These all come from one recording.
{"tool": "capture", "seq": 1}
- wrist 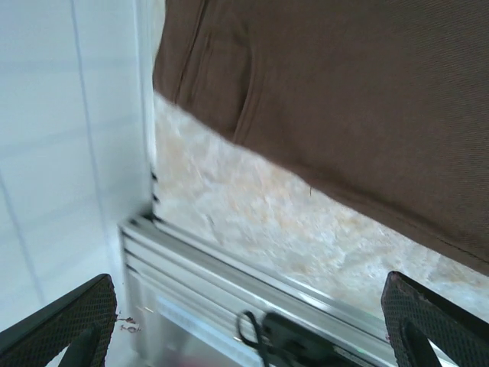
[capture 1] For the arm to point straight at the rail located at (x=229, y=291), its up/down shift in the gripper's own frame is 19 cm down.
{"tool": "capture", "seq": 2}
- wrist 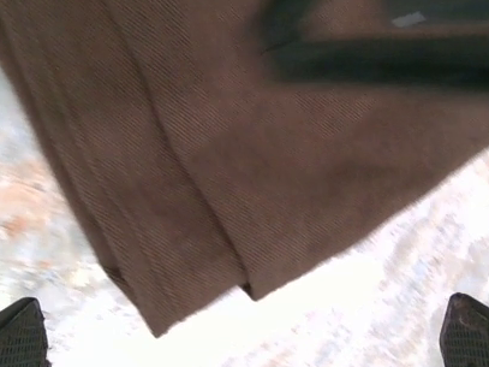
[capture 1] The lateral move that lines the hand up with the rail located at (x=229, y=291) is 2 cm left.
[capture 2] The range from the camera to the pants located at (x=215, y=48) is 18 cm.
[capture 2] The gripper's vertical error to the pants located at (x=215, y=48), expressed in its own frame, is 3 cm up.
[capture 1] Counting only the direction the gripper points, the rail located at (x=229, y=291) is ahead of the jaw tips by 18 cm.
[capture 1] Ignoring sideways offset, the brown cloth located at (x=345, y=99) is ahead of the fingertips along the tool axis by 13 cm.
